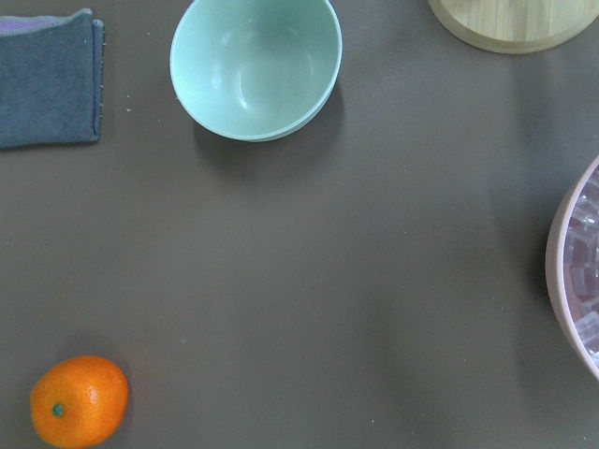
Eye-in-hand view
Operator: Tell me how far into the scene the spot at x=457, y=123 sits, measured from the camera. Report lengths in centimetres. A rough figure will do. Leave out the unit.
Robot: 35
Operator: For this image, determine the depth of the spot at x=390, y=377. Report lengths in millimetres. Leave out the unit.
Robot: 345
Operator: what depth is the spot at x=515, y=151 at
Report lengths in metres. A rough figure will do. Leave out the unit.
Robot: 0.34
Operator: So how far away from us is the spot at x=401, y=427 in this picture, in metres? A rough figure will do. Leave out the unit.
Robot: 0.34
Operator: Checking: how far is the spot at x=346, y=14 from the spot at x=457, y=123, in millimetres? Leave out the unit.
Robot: 135
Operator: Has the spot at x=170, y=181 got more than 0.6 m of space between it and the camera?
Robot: no
